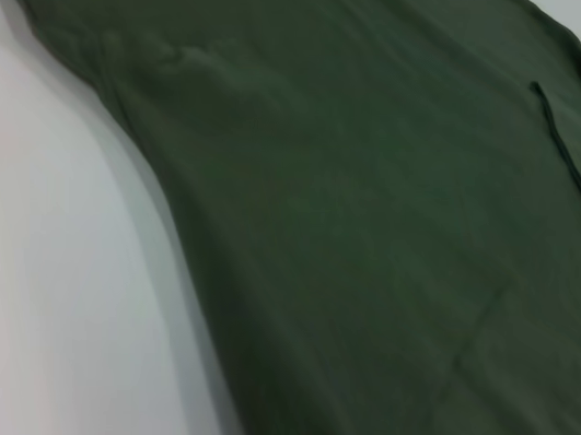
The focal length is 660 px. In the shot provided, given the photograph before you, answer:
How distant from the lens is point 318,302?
10.10 inches

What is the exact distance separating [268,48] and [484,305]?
177mm

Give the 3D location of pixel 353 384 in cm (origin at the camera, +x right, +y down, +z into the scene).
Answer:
(2.3, 6.0, 23.8)

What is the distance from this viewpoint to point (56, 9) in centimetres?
29.9

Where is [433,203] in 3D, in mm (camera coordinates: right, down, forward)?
(74, -7, 343)

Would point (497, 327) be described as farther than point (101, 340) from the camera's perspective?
Yes

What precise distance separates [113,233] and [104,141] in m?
0.047

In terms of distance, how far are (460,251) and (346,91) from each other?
115 millimetres

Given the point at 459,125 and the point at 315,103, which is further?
the point at 459,125

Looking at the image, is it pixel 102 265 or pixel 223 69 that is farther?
pixel 223 69

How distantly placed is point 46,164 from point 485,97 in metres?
0.316

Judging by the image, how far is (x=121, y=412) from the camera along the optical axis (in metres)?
0.194

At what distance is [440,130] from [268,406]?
0.235 metres

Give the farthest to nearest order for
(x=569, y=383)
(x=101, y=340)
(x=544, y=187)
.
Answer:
(x=544, y=187)
(x=569, y=383)
(x=101, y=340)

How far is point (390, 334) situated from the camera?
0.263 m

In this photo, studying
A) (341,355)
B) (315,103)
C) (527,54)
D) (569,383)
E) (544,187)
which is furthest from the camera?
(527,54)

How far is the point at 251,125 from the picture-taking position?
312 mm

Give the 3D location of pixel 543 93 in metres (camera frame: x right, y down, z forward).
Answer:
(0.189, -0.093, 0.501)

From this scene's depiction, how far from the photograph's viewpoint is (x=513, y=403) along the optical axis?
271 mm

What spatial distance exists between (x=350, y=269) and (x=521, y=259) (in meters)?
0.117

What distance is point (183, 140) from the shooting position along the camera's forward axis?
0.282 metres

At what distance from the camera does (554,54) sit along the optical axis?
58.7 centimetres

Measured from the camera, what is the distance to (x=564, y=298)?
341mm
